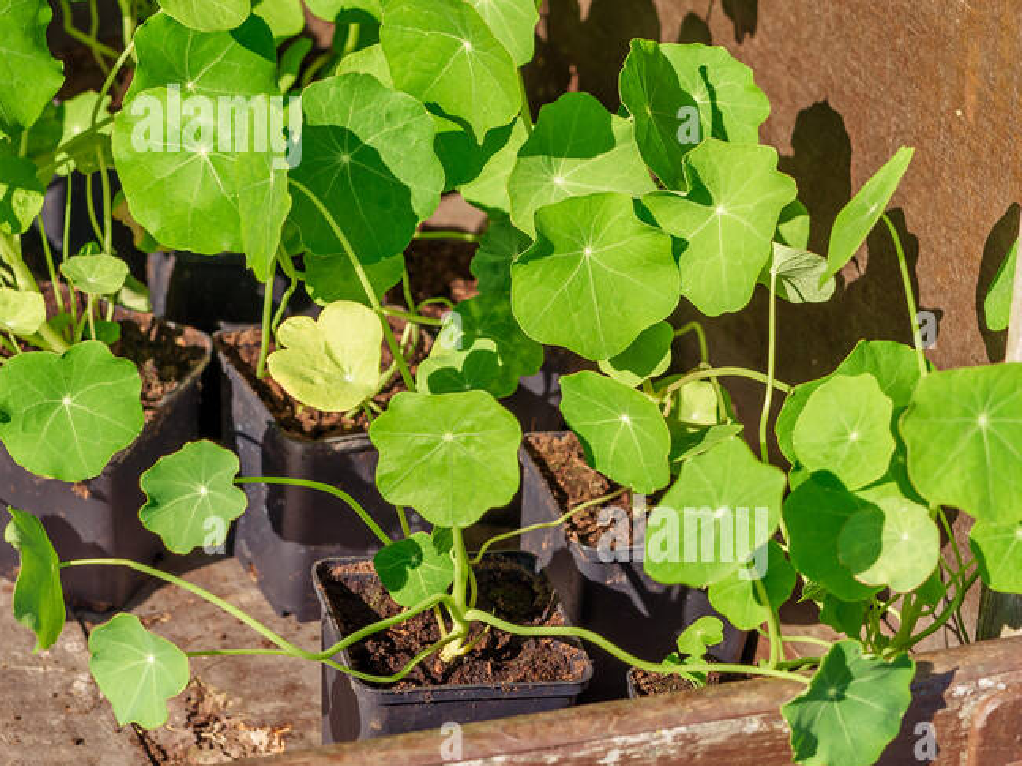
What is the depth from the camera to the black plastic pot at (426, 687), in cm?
209.6
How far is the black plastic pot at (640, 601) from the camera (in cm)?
227.9
